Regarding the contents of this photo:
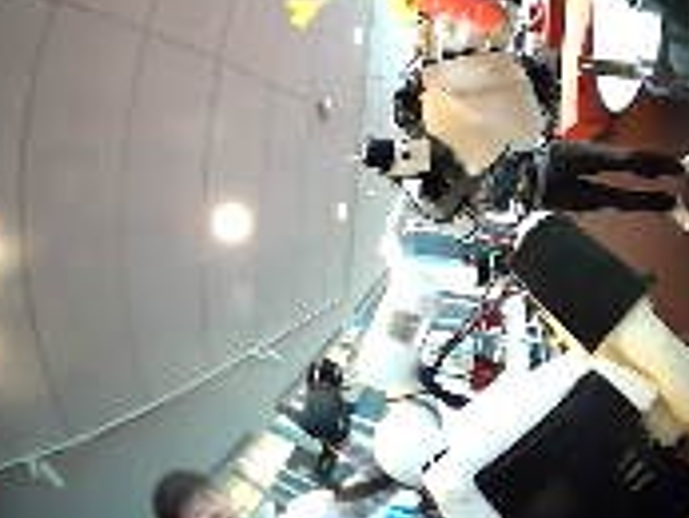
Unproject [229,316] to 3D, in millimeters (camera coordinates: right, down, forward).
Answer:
(-905, 472, 2344)

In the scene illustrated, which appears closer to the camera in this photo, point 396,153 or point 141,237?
point 396,153

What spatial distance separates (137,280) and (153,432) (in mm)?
1090

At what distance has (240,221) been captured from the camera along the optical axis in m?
2.273

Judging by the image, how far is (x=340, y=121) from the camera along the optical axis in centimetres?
318.4

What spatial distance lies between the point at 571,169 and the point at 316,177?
237.6 centimetres

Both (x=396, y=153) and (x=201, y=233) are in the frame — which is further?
(x=201, y=233)

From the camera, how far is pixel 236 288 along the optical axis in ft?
7.790

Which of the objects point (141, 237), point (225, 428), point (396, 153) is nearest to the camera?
point (396, 153)

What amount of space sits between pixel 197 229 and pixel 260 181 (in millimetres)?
682

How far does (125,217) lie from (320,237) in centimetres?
205.7

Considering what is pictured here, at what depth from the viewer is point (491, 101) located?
21.6 cm

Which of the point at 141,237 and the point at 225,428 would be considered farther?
the point at 225,428

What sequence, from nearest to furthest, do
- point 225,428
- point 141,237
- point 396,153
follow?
1. point 396,153
2. point 141,237
3. point 225,428

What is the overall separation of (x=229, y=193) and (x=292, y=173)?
746mm

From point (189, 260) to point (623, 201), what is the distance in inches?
100.89

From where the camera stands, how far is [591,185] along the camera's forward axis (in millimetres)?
1138

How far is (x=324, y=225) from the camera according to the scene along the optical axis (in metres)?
3.316

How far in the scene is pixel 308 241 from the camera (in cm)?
310.7

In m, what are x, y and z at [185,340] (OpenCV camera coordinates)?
(-1.104, 0.598, 1.999)

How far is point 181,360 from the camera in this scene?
77.89 inches

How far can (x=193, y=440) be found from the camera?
2.113 meters

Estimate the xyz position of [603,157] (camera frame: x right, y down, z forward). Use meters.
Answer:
(1.208, -0.421, 1.041)
